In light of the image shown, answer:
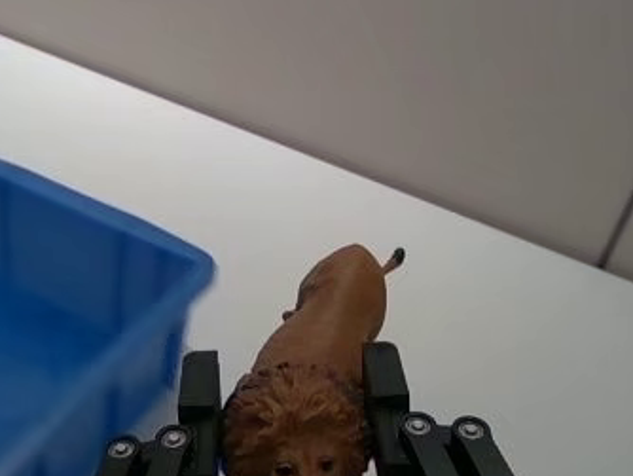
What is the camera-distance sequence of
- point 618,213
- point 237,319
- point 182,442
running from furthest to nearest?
point 618,213 > point 237,319 > point 182,442

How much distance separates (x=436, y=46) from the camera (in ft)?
1.744

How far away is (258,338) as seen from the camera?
16.69 inches

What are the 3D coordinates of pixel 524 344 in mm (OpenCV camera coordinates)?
(125, 64, 467)

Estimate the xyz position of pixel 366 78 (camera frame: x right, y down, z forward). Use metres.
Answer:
(0.038, -0.122, 0.565)

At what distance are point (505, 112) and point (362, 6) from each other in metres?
0.128

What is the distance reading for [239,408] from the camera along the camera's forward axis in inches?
6.16

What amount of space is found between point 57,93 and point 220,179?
0.570ft

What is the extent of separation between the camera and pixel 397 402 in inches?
6.23

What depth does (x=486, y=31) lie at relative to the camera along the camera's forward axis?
1.682ft

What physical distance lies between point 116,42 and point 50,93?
0.081 meters

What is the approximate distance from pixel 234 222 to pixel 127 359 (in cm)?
22.0

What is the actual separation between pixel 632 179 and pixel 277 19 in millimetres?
281

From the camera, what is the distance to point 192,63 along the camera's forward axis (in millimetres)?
621

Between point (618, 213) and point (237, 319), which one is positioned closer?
point (237, 319)

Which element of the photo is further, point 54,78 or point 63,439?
point 54,78

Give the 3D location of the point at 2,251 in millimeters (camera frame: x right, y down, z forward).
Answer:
(-172, 7, 399)

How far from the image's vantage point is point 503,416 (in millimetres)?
415

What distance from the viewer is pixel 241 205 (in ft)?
1.727

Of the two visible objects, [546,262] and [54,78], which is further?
[54,78]

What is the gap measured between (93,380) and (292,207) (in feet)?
0.897

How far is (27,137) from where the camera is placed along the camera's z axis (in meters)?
0.542

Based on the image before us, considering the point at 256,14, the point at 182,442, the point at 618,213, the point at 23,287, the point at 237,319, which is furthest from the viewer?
the point at 256,14
